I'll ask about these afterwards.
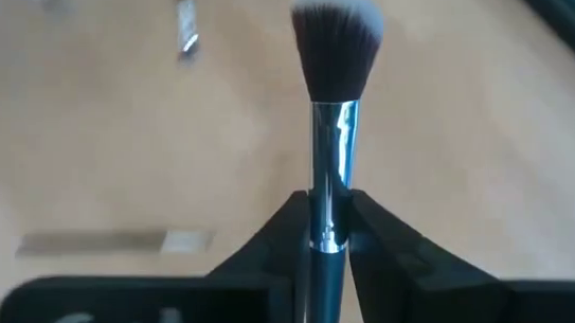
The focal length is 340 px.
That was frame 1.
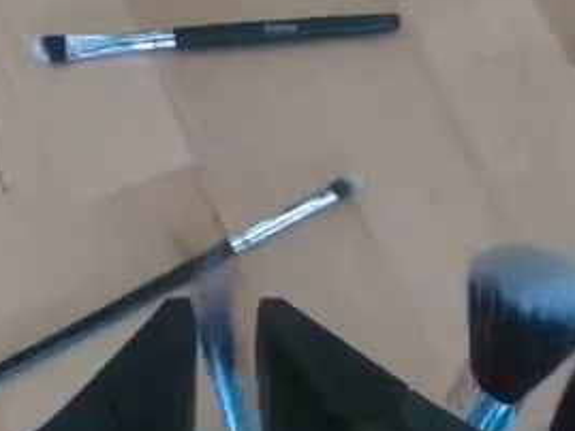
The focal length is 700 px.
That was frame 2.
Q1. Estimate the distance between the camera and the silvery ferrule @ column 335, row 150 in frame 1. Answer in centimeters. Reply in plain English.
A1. The silvery ferrule @ column 335, row 150 in frame 1 sits about 9.7cm away.

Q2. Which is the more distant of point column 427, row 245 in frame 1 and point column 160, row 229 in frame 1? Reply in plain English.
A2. Probably point column 160, row 229 in frame 1.

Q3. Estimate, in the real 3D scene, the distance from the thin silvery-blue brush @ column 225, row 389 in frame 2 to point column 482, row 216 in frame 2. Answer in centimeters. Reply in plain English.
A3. Approximately 10.7cm.

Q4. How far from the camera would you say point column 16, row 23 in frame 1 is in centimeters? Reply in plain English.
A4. The depth is 29.5cm.

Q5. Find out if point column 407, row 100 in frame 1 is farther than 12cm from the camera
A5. yep

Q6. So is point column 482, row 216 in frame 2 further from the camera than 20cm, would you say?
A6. yep

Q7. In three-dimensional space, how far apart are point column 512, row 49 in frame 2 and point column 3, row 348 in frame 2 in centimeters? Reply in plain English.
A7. Approximately 21.3cm.

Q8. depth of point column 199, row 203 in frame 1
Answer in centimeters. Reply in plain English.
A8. It's 27.5cm away.

